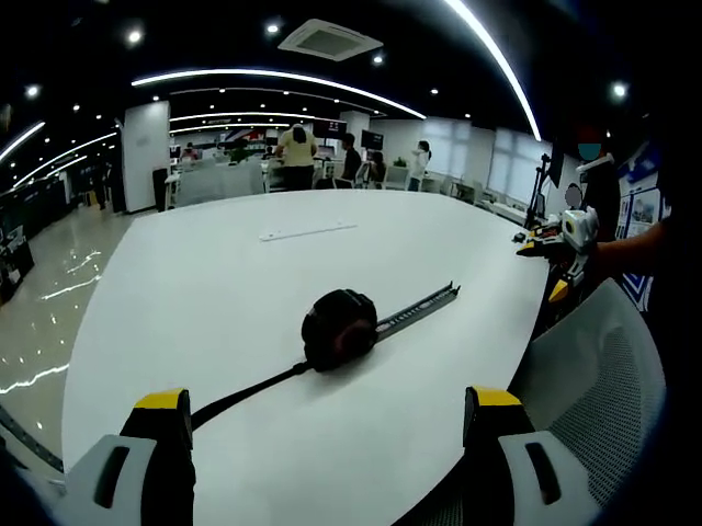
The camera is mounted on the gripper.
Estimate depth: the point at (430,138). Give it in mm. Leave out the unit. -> 5573
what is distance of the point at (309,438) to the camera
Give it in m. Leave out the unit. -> 0.18
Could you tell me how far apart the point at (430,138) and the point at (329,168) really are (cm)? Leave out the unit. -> 372
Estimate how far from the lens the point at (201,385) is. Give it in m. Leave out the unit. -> 0.21
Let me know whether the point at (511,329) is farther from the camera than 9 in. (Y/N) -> Y
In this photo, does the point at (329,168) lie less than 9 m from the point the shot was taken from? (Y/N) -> Y
